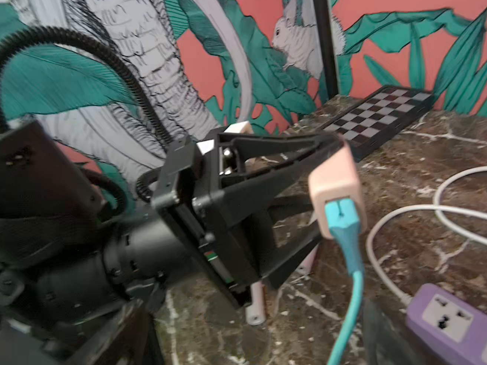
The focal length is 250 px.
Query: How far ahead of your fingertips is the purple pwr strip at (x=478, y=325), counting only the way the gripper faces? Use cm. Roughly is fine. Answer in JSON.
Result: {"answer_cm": 9}
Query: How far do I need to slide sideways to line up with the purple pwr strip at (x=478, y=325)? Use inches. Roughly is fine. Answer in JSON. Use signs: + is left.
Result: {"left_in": -9}
